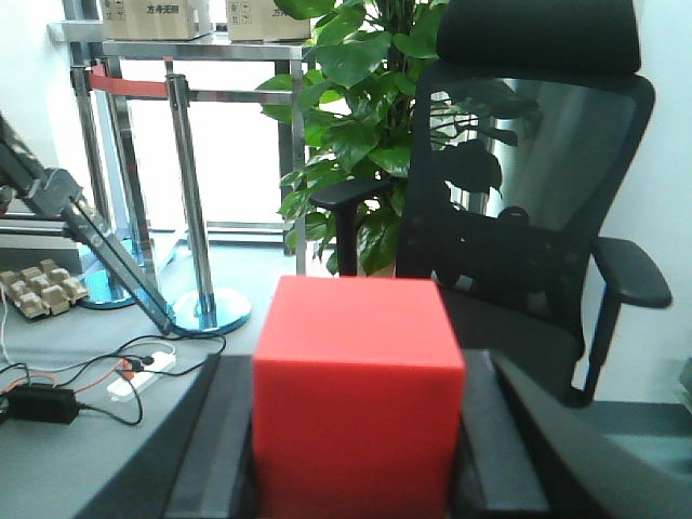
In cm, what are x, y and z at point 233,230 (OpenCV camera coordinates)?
(-54.2, -4.2, 257.1)

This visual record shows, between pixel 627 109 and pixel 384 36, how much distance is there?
24.13 inches

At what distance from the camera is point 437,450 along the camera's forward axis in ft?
0.268

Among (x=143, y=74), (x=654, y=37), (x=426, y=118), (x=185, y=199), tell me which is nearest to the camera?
(x=654, y=37)

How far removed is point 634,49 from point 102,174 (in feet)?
5.480

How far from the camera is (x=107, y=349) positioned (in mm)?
1737

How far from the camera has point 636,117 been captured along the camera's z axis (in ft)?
3.282

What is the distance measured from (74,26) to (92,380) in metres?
1.302

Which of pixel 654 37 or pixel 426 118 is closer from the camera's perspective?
pixel 654 37

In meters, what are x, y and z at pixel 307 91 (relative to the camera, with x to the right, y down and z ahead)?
(-0.103, -0.407, 1.463)

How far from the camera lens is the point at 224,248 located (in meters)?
2.480

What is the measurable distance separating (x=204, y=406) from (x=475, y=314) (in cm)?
110.4

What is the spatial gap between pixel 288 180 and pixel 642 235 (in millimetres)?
955

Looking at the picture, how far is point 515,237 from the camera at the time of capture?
114.9 centimetres

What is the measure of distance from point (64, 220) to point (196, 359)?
0.651 meters

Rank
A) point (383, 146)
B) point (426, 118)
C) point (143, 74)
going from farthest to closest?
point (143, 74) > point (383, 146) > point (426, 118)

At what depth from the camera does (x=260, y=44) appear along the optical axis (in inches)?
63.35

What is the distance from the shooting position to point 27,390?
143.2 cm

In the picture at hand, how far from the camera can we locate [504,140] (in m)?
1.150

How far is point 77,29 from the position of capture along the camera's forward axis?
6.564ft

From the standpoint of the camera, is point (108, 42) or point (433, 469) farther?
point (108, 42)

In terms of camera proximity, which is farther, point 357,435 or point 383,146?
point 383,146

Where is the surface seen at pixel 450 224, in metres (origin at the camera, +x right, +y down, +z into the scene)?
(0.240, -0.035, 1.217)
